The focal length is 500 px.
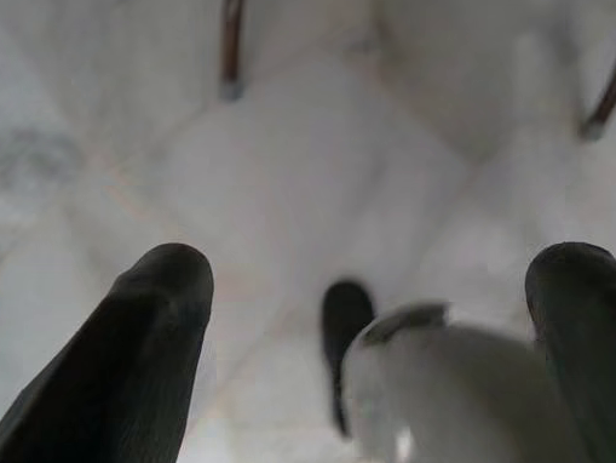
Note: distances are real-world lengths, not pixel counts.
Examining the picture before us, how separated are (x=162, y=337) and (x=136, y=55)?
0.593m

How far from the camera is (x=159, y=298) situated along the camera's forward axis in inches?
3.12

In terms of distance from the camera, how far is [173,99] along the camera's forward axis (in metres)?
0.592

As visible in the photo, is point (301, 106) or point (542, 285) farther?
point (301, 106)

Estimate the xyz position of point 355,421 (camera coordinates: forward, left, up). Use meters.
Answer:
(0.316, -0.031, -0.123)

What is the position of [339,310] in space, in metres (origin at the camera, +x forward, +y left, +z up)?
(0.583, -0.038, -0.094)

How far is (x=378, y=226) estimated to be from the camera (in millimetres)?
593

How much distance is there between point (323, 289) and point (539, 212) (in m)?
0.284

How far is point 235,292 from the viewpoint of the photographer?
1.921 ft

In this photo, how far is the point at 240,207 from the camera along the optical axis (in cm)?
58.9

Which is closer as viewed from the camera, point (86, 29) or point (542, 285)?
point (542, 285)

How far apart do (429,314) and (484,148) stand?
399 mm

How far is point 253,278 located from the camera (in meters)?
0.586

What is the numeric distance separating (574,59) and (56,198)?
2.141 feet

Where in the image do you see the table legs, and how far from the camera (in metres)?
[234, 38], 0.530 metres

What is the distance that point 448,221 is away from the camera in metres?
0.595

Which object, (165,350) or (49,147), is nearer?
(165,350)

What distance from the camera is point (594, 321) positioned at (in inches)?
2.99
